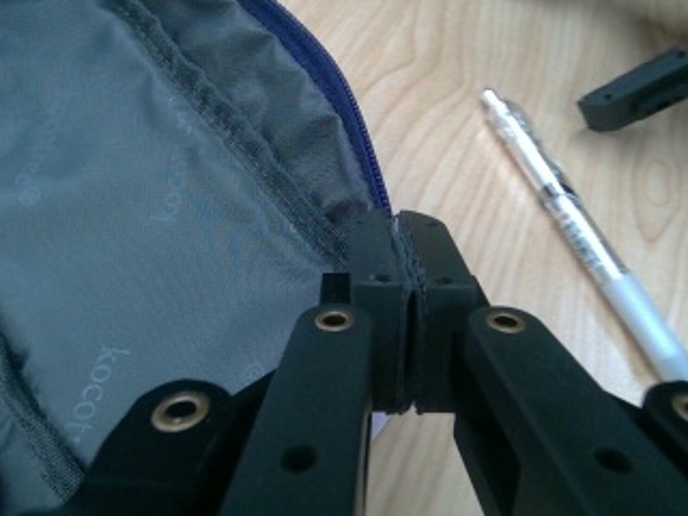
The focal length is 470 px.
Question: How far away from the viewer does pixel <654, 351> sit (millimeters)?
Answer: about 153 mm

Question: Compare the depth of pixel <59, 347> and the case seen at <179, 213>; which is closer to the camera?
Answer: pixel <59, 347>

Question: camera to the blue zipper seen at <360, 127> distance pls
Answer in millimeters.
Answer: about 162 mm

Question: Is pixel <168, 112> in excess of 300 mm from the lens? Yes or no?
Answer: no

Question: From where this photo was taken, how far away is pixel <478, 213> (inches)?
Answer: about 7.1 in

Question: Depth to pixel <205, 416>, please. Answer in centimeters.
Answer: about 6.1 cm

